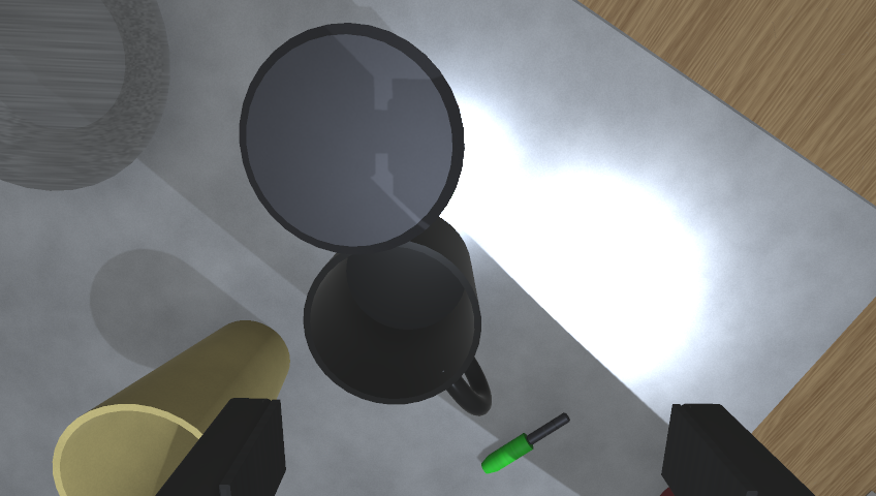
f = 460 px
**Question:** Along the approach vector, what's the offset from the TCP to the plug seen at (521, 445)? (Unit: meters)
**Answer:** 0.152 meters.

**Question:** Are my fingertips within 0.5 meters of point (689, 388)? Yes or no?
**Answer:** Yes.

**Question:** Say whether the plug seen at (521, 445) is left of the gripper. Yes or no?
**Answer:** No.

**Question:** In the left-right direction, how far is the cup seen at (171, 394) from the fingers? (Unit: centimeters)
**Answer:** Left: 11.9 centimeters.

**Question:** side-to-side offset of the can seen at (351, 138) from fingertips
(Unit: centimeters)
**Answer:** Left: 3.6 centimeters.

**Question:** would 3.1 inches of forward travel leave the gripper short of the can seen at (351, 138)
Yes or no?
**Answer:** No.

